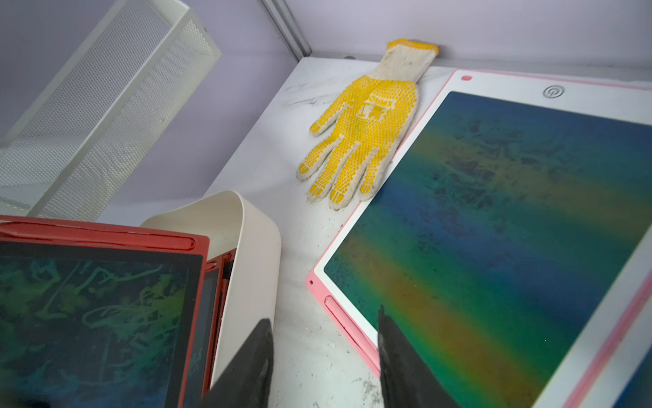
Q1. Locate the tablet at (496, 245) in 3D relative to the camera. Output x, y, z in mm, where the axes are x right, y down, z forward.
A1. (138, 34, 180)

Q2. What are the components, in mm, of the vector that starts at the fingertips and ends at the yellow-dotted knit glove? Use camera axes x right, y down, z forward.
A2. (68, -161, 202)

